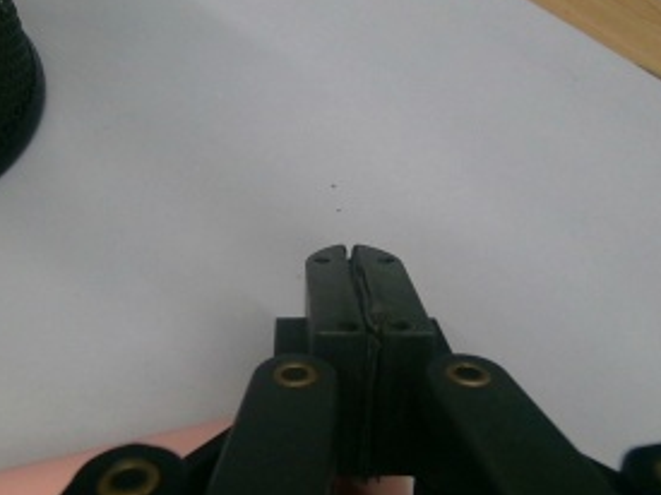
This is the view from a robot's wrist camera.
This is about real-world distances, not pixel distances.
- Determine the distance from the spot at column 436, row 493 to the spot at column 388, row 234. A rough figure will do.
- approx 3 in
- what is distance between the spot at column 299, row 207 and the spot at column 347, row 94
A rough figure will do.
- It's about 2 in.
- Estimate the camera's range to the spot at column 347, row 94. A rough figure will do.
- Roughly 7 in from the viewpoint.
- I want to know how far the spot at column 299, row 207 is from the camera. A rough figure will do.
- Estimated at 6 in.
